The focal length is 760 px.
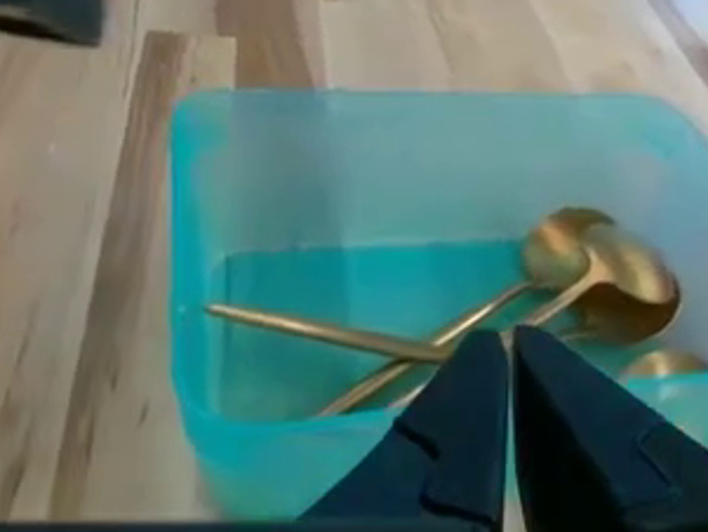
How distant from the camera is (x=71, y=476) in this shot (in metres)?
0.229

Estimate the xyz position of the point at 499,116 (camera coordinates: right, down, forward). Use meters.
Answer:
(0.054, -0.055, 0.275)

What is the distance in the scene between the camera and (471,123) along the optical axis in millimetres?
275

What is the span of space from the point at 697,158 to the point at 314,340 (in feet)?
0.499

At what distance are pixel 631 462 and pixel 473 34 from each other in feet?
1.321

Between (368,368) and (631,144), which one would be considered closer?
(368,368)

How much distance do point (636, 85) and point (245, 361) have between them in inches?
11.19

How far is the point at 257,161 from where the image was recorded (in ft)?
0.878

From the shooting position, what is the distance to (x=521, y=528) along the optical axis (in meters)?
0.228

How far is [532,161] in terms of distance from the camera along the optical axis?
0.291 meters

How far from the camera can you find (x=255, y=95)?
25.0 centimetres

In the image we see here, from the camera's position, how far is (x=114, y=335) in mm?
264

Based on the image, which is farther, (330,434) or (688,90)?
(688,90)

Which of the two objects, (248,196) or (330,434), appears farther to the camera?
(248,196)

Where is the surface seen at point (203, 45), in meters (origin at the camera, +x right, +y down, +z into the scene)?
(-0.074, -0.111, 0.390)

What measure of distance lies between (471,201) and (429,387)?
0.733 feet

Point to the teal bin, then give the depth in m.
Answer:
(257, 180), 0.274 m

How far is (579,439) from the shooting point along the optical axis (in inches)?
2.75
